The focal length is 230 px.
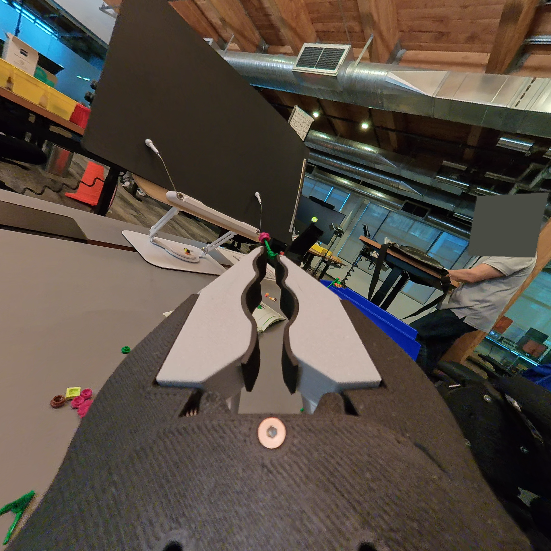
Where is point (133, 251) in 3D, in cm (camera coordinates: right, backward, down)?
(-27.8, -45.2, -4.6)

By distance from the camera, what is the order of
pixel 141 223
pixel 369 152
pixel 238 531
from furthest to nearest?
pixel 369 152 → pixel 141 223 → pixel 238 531

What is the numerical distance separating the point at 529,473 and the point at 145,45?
0.664m

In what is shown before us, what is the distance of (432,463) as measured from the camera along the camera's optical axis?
46mm

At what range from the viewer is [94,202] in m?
2.471

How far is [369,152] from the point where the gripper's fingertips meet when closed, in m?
5.644

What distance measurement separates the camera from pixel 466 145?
134.44 inches

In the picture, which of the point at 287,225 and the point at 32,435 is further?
the point at 287,225

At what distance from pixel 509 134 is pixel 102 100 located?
11.710ft

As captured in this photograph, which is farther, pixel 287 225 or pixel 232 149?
pixel 287 225

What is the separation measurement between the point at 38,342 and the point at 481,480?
0.286 metres

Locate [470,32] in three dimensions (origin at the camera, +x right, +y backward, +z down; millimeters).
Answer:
(2019, -2390, -2514)

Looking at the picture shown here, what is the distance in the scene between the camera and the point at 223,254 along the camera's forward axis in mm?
762

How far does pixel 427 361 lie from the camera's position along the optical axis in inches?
76.99

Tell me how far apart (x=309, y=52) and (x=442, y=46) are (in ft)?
4.963

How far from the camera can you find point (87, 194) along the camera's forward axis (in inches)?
98.63

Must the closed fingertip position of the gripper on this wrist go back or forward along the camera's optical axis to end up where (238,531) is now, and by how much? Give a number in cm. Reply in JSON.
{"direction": "back", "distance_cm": 11.5}

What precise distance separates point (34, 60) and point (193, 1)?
4473 mm

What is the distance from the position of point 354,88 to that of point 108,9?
20.105 ft

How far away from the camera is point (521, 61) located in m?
2.321

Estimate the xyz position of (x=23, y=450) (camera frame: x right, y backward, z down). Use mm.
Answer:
(-148, -135, 102)

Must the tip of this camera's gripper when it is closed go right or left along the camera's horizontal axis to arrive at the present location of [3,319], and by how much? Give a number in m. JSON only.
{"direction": "left", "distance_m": 0.233}

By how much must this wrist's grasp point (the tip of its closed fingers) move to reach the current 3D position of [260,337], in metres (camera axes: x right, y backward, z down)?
(-0.026, -0.247, 0.121)

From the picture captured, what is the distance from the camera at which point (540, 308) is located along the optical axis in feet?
16.145

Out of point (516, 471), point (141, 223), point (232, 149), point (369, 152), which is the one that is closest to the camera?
point (516, 471)

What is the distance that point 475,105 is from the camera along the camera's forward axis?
2.117 metres

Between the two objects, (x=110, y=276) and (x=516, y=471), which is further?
(x=110, y=276)
